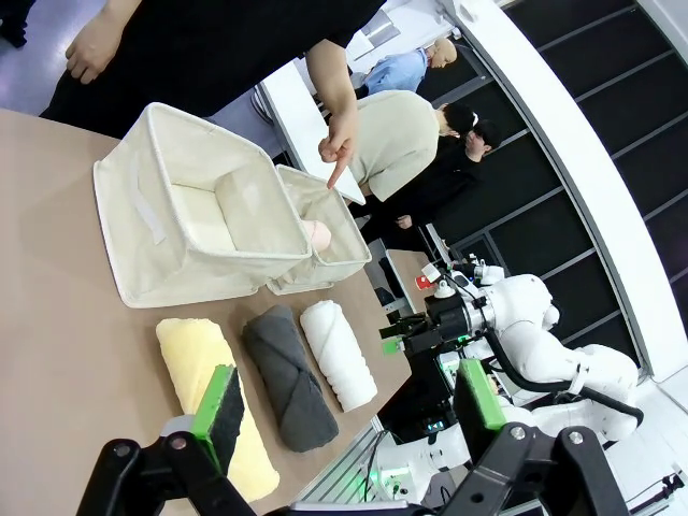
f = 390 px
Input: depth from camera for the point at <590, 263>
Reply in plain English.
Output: The point at <590, 263> has a depth from the camera of 150.5 in.
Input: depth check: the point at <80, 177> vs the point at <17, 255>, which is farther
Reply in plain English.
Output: Of the point at <80, 177> and the point at <17, 255>, the one farther from the camera is the point at <80, 177>.
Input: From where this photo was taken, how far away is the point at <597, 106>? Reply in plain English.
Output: Measured from the camera, the point at <597, 106> is 131.4 in away.
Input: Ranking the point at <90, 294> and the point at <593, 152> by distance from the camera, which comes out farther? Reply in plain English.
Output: Between the point at <90, 294> and the point at <593, 152>, the one lying at greater depth is the point at <593, 152>.
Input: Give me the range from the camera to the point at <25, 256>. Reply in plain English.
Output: In this image, the depth of the point at <25, 256> is roughly 12.1 in.
